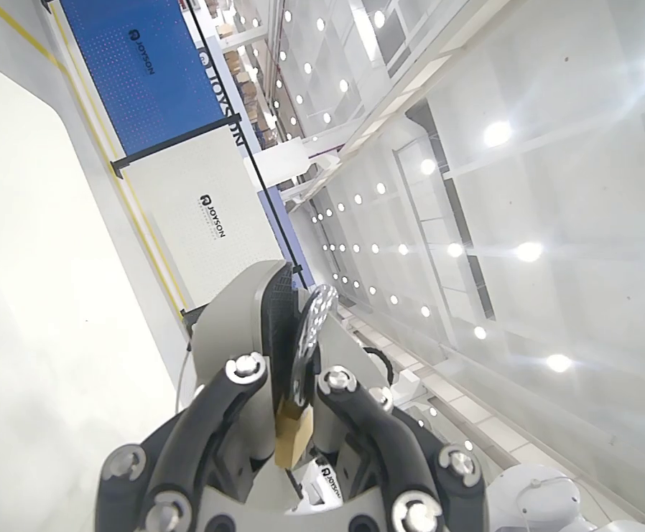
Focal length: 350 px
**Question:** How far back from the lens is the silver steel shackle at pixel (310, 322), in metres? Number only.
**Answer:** 0.11

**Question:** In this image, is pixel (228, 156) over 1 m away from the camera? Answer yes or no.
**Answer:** yes

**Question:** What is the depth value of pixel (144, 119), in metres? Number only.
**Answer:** 2.68

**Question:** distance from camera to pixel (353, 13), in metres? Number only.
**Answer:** 5.03

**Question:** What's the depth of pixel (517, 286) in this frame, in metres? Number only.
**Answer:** 4.75

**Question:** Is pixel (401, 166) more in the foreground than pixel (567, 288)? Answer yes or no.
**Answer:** no

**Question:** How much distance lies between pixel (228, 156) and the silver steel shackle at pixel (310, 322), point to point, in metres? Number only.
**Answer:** 2.97

